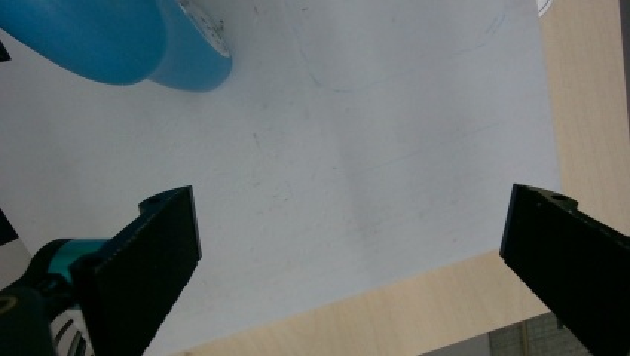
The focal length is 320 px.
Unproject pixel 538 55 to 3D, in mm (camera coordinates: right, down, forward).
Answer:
(198, -108, 283)

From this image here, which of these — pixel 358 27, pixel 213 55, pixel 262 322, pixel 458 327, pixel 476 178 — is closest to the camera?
pixel 213 55

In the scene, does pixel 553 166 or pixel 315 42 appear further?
pixel 553 166

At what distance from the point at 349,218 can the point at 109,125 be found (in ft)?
0.753

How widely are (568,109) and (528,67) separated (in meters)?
0.071

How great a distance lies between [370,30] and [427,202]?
0.165m

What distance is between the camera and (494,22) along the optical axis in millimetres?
274

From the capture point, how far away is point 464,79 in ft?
0.932

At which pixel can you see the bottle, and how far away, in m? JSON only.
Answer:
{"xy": [118, 37], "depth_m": 0.119}

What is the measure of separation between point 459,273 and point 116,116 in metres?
0.365

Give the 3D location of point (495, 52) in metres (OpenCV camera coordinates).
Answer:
(0.158, -0.109, 0.280)

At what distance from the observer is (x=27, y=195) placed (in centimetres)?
28.7

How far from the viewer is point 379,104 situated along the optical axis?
0.285 meters

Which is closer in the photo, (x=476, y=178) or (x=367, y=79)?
(x=367, y=79)

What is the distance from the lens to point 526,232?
0.089 meters

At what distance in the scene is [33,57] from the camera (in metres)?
0.261

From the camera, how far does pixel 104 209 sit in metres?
0.295

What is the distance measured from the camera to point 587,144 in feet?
1.052
